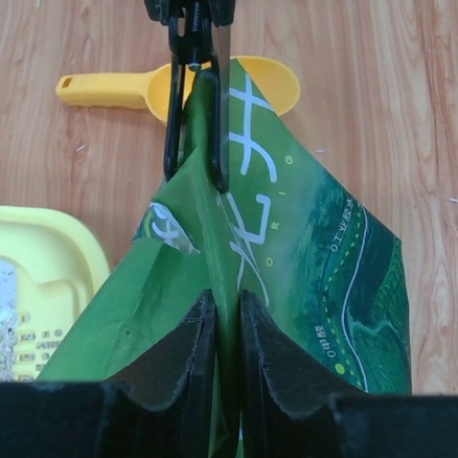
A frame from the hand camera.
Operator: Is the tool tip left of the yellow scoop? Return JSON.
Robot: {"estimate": false}
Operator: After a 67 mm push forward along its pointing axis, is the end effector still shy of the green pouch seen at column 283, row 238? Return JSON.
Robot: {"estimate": false}
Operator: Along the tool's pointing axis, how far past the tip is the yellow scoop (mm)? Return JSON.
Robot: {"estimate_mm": 235}
